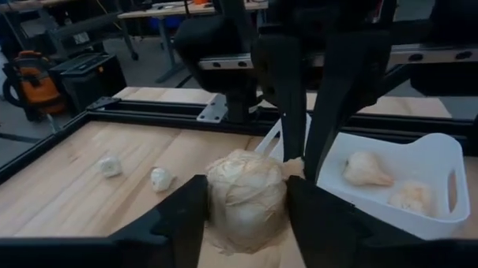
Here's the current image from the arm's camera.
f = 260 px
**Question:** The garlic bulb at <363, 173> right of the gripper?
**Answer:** Yes.

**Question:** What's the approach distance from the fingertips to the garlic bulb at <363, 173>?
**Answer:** Close to 19.5 cm.

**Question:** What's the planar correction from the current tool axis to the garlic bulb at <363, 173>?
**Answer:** It's 16.2 cm to the right and 9.0 cm down.

